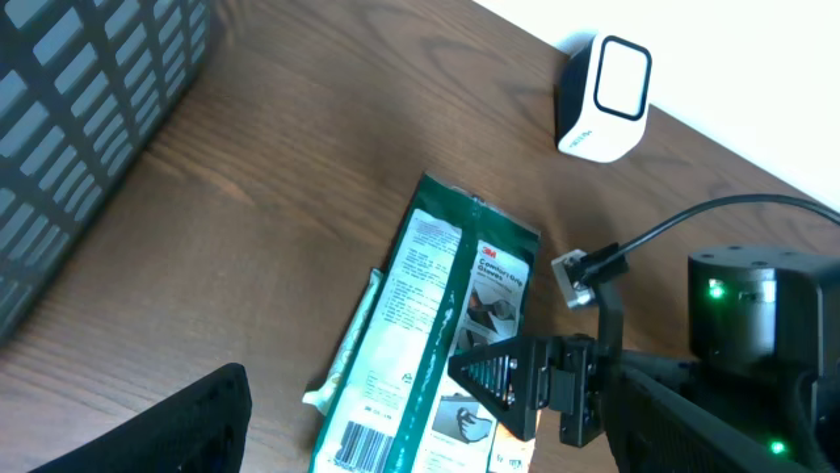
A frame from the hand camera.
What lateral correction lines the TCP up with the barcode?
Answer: Left: 1.6in.
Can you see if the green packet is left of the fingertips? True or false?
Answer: True.
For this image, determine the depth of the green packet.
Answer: 12.7in.
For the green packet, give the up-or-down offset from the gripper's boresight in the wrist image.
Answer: Down: 7.8in.
